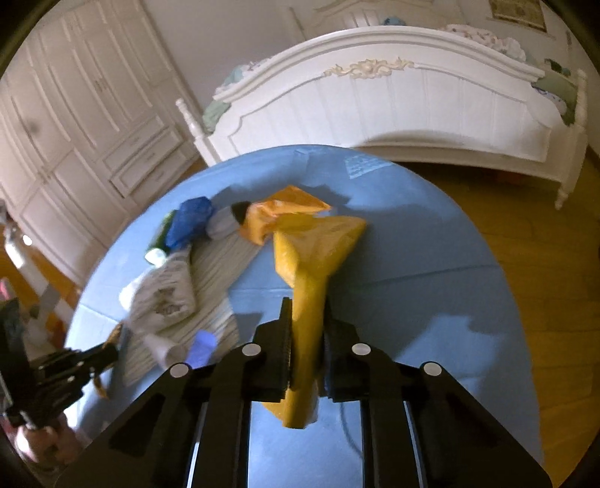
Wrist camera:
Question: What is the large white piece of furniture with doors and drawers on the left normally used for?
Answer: It is normally used for storing clothes and other household things.

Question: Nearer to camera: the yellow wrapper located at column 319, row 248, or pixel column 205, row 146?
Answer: The yellow wrapper located at column 319, row 248.

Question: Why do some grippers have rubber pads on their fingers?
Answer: Rubber pads add friction, so the gripper can hold things without squeezing as hard.

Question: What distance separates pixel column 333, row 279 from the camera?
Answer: 15.4 centimetres.

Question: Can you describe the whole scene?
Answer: A black gripper is holding a crumpled yellow wrapper over a round table with a blue covering. Other crumpled wrappers and small items lie on the table, and another black gripper is visible at the left. Behind the table are a white bed, white wardrobes and a wooden floor.

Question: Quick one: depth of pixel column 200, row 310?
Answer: 18.0 centimetres.

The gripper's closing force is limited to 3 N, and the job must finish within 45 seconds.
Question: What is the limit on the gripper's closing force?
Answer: The closing force is limited to 3 N.

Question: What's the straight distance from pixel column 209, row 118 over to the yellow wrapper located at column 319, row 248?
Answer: 119.2 centimetres.

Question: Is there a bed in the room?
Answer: Yes, there is a white bed behind the table.

